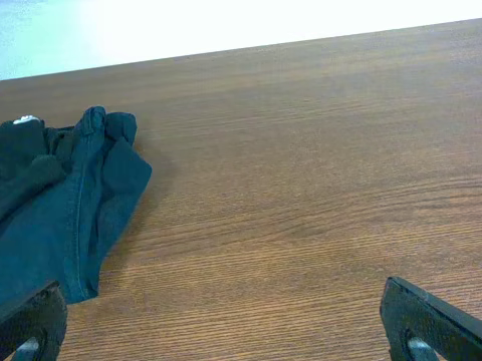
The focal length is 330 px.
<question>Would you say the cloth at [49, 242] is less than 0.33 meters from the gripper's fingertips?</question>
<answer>Yes</answer>
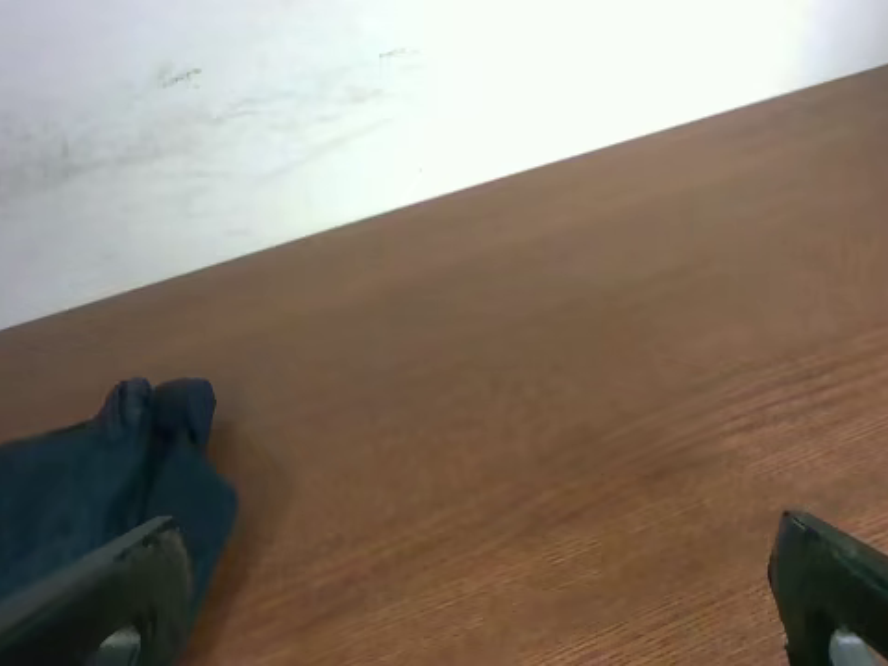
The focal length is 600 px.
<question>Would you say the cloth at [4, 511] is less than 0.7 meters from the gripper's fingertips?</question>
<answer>Yes</answer>
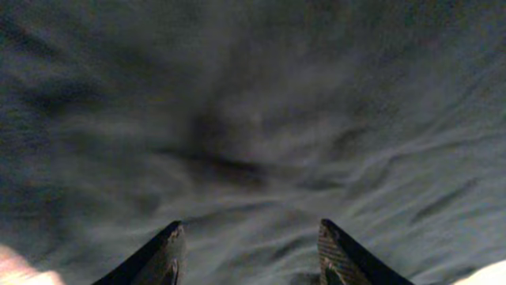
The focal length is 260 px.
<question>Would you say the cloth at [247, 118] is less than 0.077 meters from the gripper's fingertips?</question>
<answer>Yes</answer>
